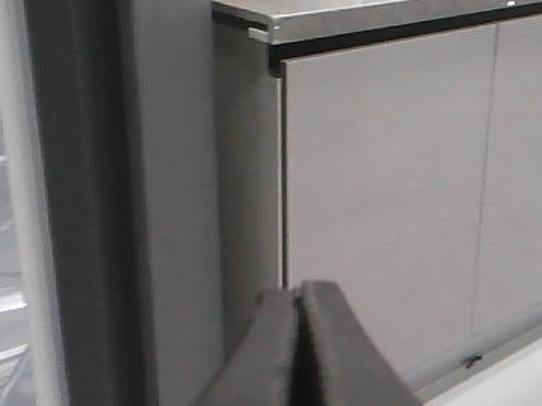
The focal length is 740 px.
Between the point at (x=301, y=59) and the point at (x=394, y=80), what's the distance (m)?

Approximately 0.22 m.

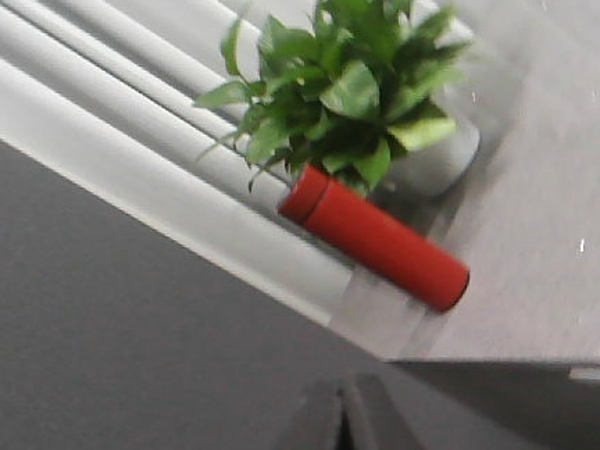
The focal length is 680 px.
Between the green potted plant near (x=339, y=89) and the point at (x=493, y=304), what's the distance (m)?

Approximately 0.33 m.

